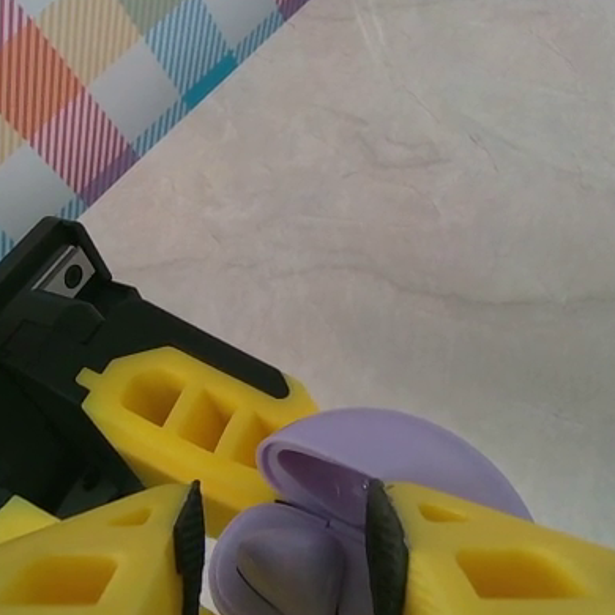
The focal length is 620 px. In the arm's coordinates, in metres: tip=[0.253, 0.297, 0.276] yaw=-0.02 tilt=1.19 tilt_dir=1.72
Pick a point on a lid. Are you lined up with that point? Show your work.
Lid: at (319, 461)
Going straight down, the gripper lands at: (302, 529)
Error right in the image ≈ 0.005 m
Error up in the image ≈ 0.009 m
Image right, in the arm's axes = (cos(yaw), sin(yaw)) = (cos(-0.02), sin(-0.02)) = (1.000, -0.020)
Image up, in the arm's axes = (-sin(yaw), cos(yaw)) = (0.020, 1.000)
Move = error right * image right + error up * image up = 0.005 * (1.000, -0.020) + 0.009 * (0.020, 1.000) = (0.005, 0.009) m
Target = tip + move = (0.253, 0.297) + (0.005, 0.009) = (0.258, 0.306) m
Distance to move = sqrt(0.005^2 + 0.009^2) = 0.010 m
Lined up (within 0.02 m)? 0.010 < 0.02, so yes
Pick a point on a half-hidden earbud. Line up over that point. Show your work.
Half-hidden earbud: at (294, 566)
Going straight down, the gripper lands at: (302, 529)
Error right in the image ≈ -0.001 m
Error up in the image ≈ -0.006 m
Image right, in the arm's axes = (cos(yaw), sin(yaw)) = (cos(-0.02), sin(-0.02)) = (1.000, -0.020)
Image up, in the arm's axes = (-sin(yaw), cos(yaw)) = (0.020, 1.000)
Move = error right * image right + error up * image up = -0.001 * (1.000, -0.020) + (-0.006) * (0.020, 1.000) = (-0.001, -0.006) m
Target = tip + move = (0.253, 0.297) + (-0.001, -0.006) = (0.252, 0.291) m
Distance to move = sqrt((-0.001)^2 + (-0.006)^2) = 0.006 m
Already lined up (within 0.02 m)? 0.006 < 0.02, so yes
